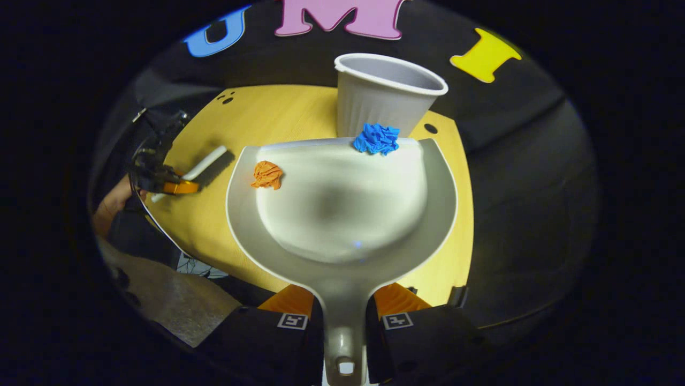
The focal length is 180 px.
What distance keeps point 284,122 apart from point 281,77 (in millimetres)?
298

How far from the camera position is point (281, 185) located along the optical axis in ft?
0.58

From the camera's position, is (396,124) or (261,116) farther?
(261,116)

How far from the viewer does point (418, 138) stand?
0.47 m

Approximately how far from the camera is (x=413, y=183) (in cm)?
16.8

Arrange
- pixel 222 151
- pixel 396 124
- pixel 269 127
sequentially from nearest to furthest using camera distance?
pixel 396 124 < pixel 222 151 < pixel 269 127

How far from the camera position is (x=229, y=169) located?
15.08 inches

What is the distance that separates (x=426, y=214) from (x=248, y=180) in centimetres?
18.8

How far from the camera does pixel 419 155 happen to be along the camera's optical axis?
0.17 m

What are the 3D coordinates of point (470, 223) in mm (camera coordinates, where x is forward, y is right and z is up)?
(375, 353, -84)

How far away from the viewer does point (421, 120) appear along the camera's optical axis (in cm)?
51.0

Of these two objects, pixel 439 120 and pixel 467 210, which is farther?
pixel 439 120

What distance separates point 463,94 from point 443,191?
1.853ft

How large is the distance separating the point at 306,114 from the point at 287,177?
410mm

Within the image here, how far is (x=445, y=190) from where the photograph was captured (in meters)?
0.14

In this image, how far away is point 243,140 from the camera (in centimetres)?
42.3

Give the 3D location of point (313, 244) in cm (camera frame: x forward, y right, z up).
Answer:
(15.5, -2.8, -5.1)

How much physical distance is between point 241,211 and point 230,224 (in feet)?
0.08

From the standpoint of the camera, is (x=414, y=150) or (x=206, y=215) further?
(x=206, y=215)

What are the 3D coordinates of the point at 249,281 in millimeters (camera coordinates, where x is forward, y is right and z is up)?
(285, -201, -204)

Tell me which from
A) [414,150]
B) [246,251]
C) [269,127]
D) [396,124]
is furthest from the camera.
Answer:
[269,127]

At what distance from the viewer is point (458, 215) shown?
382mm

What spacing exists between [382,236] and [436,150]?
11.3 centimetres
